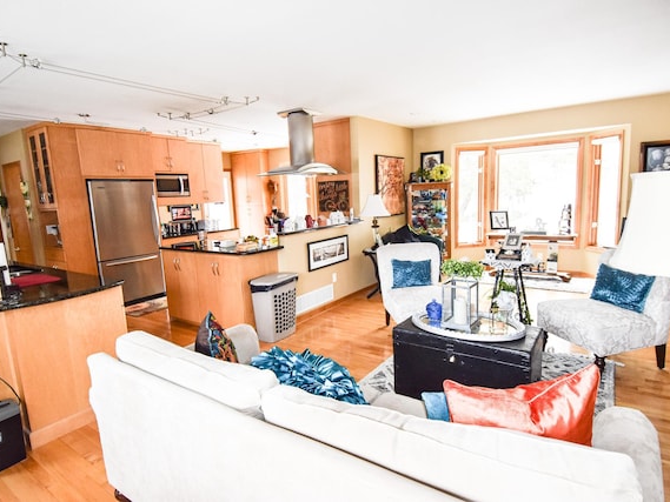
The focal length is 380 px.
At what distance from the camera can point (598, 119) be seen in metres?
5.25

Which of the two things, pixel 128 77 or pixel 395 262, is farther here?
pixel 395 262

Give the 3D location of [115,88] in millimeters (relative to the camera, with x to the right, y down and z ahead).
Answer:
(-2032, -1507, 3490)

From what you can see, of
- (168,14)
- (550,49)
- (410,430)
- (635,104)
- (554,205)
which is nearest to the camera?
(410,430)

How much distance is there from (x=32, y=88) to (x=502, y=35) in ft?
13.0

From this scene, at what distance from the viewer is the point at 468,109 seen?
17.2ft

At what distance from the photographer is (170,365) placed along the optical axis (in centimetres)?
157

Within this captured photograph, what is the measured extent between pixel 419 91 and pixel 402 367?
294cm

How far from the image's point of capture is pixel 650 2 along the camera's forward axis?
2317 millimetres

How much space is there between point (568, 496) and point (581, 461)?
0.09 metres

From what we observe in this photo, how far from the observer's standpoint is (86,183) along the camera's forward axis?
4952 mm

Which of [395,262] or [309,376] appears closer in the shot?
[309,376]

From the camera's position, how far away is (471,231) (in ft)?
22.4

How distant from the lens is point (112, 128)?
5.24m

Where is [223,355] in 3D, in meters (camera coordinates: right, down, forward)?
(-0.55, 0.51, 1.84)

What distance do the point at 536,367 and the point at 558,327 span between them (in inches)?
36.8

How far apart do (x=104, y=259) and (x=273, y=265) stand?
8.74 feet

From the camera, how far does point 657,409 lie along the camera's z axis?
253 centimetres

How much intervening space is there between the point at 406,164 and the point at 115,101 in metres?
4.47

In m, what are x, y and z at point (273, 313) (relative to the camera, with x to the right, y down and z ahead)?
(-0.63, 0.64, 3.86)

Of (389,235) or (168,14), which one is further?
(389,235)

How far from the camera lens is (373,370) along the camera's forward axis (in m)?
3.16

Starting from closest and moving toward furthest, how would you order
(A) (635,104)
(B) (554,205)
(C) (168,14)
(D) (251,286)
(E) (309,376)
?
(E) (309,376) < (C) (168,14) < (D) (251,286) < (A) (635,104) < (B) (554,205)
